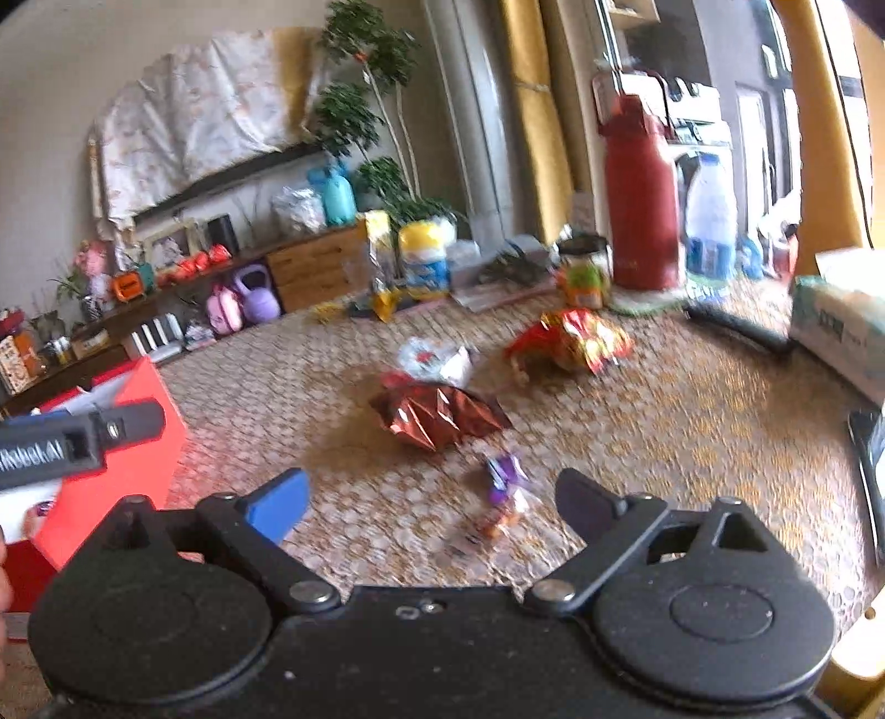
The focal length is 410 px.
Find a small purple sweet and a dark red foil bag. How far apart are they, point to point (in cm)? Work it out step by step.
Small purple sweet: at (505, 470), depth ≈ 26.3 cm
Dark red foil bag: at (431, 415), depth ≈ 28.4 cm
Gap in the image plane ≈ 5.9 cm
Depth gap = 28.4 - 26.3 = 2.1 cm
Straight-line distance = √(gap in the image plane² + depth gap²) = √(5.9² + 2.1²) = 6.3 cm
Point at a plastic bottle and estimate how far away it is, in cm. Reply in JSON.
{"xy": [711, 206], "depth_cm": 36.8}
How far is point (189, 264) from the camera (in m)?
1.55
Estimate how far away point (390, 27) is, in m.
1.25
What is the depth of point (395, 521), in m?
0.26
